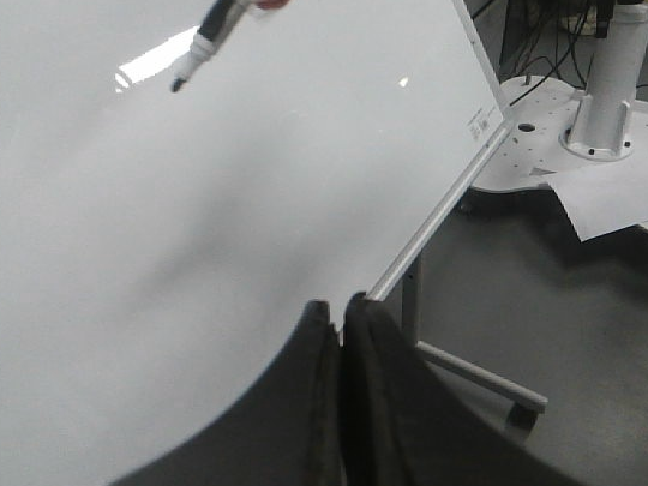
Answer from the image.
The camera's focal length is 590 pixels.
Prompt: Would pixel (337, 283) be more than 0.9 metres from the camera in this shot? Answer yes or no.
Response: no

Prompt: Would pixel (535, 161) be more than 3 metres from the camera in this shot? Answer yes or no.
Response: no

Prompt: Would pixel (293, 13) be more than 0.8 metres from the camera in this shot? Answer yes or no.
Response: no

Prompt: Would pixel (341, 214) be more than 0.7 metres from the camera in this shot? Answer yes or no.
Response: no

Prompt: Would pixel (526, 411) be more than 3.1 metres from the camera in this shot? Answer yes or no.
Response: no

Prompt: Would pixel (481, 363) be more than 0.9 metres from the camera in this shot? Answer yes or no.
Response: yes

